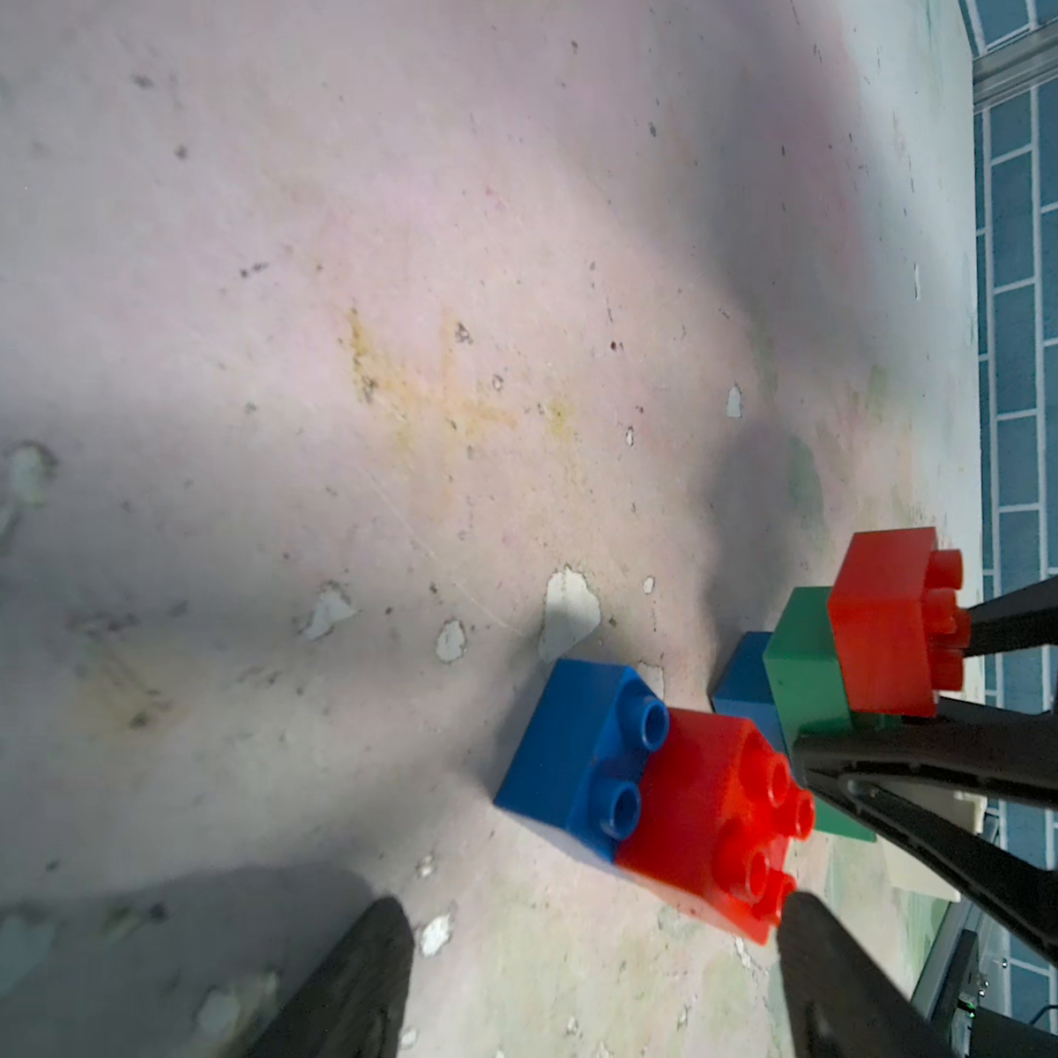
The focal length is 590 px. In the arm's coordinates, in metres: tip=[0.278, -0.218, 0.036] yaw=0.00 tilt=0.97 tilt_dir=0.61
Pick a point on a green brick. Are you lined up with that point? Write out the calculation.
Green brick: pixel (795, 641)
Going straight down, the gripper lands at: (496, 859)
Gap right in the picture: about 0.081 m
Gap up in the picture: about 0.033 m
Picture right, in the arm's axes = (cos(yaw), sin(yaw)) = (cos(0.00), sin(0.00)) = (1.000, 0.000)
Picture up, in the arm's axes = (-sin(yaw), cos(yaw)) = (0.000, 1.000)
Move = gap right * picture right + gap up * picture up = 0.081 * (1.000, 0.000) + 0.033 * (0.000, 1.000) = (0.081, 0.033) m
Target = tip + move = (0.278, -0.218) + (0.081, 0.033) = (0.359, -0.185) m
Length of the move = sqrt(0.081^2 + 0.033^2) = 0.087 m
Lined up (within 0.02 m)? 0.087 >= 0.02, so no
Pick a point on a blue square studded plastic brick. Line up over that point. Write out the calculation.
Blue square studded plastic brick: pixel (576, 750)
Going straight down, the gripper lands at: (496, 859)
Gap right in the picture: about 0.007 m
Gap up in the picture: about 0.020 m
Picture right, in the arm's axes = (cos(yaw), sin(yaw)) = (cos(0.00), sin(0.00)) = (1.000, 0.000)
Picture up, in the arm's axes = (-sin(yaw), cos(yaw)) = (0.000, 1.000)
Move = gap right * picture right + gap up * picture up = 0.007 * (1.000, 0.000) + 0.020 * (0.000, 1.000) = (0.007, 0.020) m
Target = tip + move = (0.278, -0.218) + (0.007, 0.020) = (0.285, -0.198) m
Length of the move = sqrt(0.007^2 + 0.020^2) = 0.021 m
Lined up to begin with (within 0.02 m)? 0.021 >= 0.02, so no
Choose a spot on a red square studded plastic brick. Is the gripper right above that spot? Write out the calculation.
Red square studded plastic brick: pixel (709, 814)
Going straight down, the gripper lands at: (496, 859)
Gap right in the picture: about 0.020 m
Gap up in the picture: about 0.010 m
Picture right, in the arm's axes = (cos(yaw), sin(yaw)) = (cos(0.00), sin(0.00)) = (1.000, 0.000)
Picture up, in the arm's axes = (-sin(yaw), cos(yaw)) = (0.000, 1.000)
Move = gap right * picture right + gap up * picture up = 0.020 * (1.000, 0.000) + 0.010 * (0.000, 1.000) = (0.020, 0.010) m
Target = tip + move = (0.278, -0.218) + (0.020, 0.010) = (0.298, -0.208) m
Length of the move = sqrt(0.020^2 + 0.010^2) = 0.022 m
Lined up (within 0.02 m)? 0.022 >= 0.02, so no
